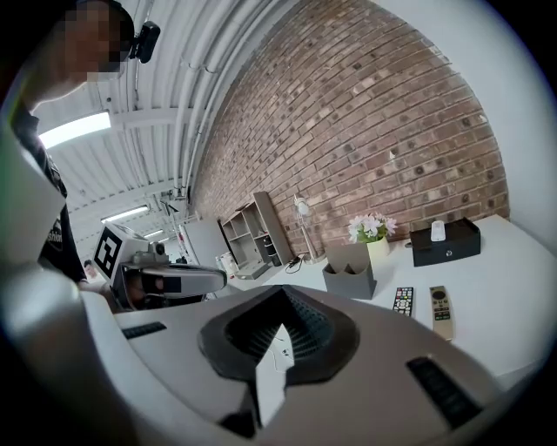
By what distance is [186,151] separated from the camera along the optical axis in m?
1.583

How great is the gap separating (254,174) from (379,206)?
3.201 ft

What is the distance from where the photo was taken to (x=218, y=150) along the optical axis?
1445 mm

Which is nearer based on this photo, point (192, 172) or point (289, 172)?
point (289, 172)

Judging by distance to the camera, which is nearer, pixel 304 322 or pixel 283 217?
pixel 304 322

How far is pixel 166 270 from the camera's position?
0.424 feet

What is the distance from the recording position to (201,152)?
6.118ft

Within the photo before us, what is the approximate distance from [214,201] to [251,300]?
7.311 feet

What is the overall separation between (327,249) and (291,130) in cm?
75.6

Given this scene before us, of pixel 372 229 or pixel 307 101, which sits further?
pixel 307 101

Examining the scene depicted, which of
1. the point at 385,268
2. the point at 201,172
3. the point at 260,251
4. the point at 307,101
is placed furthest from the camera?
the point at 201,172

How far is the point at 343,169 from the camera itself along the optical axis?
0.628 meters

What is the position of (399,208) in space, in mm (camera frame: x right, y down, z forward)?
(554, -62, 494)

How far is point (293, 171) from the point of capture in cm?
83.9

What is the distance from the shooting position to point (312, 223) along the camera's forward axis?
873 millimetres

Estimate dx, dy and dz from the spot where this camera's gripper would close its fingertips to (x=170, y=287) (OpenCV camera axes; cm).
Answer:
(-12.3, 2.3, 1.0)

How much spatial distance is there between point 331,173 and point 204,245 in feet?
5.951

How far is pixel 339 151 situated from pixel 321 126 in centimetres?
17.8

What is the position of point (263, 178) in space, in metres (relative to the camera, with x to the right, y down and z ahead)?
(-0.154, -0.365, 1.060)

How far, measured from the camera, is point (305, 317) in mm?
69

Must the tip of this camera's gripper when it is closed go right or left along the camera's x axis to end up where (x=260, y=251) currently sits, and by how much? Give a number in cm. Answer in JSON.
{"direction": "left", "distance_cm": 18.2}

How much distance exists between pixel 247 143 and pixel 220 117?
2.292 ft

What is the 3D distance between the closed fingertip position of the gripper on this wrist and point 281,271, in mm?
798

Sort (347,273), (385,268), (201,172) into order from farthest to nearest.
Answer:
(201,172) > (385,268) > (347,273)

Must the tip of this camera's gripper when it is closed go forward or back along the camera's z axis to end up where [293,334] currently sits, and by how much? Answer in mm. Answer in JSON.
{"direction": "back", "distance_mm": 26}

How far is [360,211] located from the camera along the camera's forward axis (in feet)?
2.077

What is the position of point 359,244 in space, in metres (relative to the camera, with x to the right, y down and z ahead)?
(0.246, 0.071, 0.376)
